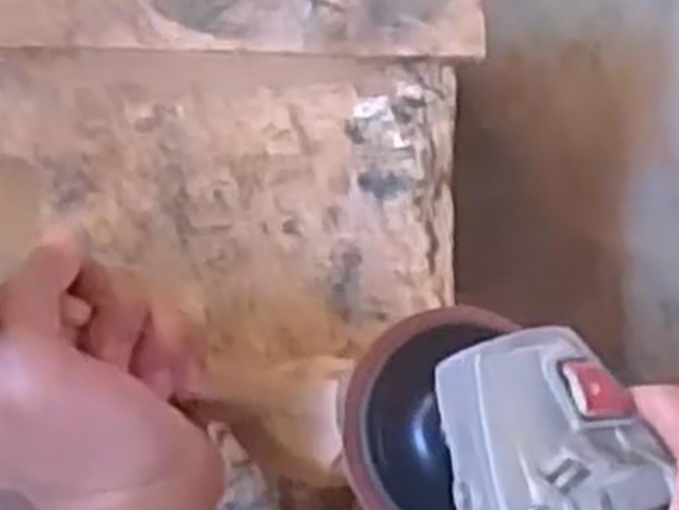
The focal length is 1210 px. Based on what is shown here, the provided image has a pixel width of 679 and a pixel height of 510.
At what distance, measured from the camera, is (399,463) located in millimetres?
444

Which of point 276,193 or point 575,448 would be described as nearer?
point 575,448

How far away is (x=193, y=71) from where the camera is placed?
1.714 feet

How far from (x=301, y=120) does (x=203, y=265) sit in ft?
0.25

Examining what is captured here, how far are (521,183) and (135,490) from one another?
0.37 metres

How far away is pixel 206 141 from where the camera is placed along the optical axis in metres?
0.52

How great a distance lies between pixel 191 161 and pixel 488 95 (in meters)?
0.23

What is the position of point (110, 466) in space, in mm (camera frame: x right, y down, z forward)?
(-69, 64, 363)

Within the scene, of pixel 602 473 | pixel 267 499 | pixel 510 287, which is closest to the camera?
pixel 602 473

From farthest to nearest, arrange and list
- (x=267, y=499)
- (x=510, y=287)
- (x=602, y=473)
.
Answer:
(x=510, y=287), (x=267, y=499), (x=602, y=473)

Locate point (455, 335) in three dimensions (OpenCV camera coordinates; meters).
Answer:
(0.044, 0.030, 0.457)

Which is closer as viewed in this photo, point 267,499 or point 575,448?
point 575,448

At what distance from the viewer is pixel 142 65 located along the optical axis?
20.65 inches

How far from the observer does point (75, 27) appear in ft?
1.72

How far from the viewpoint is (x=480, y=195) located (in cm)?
67.7

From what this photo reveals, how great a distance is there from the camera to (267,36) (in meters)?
0.52

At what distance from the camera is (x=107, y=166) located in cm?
52.4

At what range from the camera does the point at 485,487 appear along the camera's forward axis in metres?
0.38

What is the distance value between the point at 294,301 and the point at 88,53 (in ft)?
0.46

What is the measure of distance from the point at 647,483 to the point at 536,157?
13.47 inches

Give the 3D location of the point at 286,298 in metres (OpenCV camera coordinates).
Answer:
(-0.023, 0.018, 0.512)

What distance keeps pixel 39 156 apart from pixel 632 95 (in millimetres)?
340
